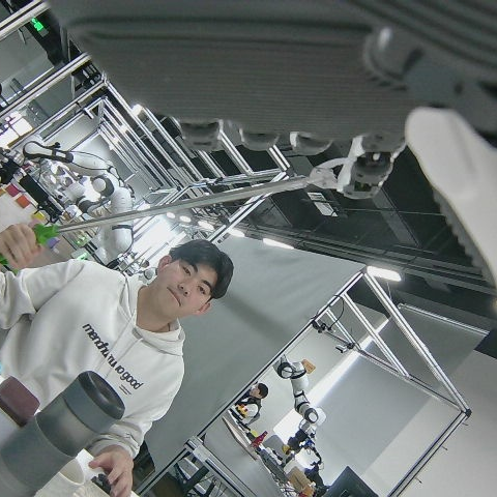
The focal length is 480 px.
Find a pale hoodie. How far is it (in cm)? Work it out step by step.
Position in the image: (83, 328)
Opposite edges: (10, 272), (166, 411)
Apparent span = √((166 − 10)² + (411 − 272)²) = 209 px
Real span ≈ 57.7 cm
Depth = focal length × real span / apparent span = 480 × 57.7 / 209 = 132.5 cm
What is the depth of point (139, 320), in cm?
134.8
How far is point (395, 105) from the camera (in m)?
0.094
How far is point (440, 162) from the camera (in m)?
0.085
